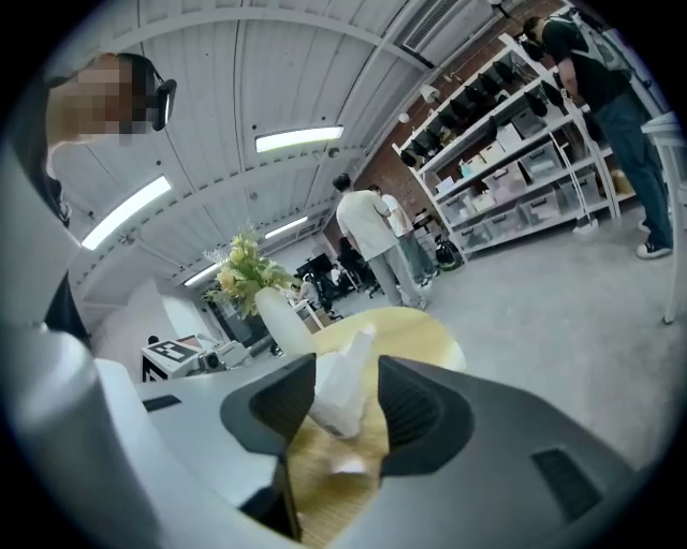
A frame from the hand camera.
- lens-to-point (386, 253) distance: 1.68 metres
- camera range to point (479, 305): 1.20 metres
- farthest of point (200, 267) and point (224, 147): Point (200, 267)
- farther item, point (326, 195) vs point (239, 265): Point (326, 195)
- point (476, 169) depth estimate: 1.37 metres
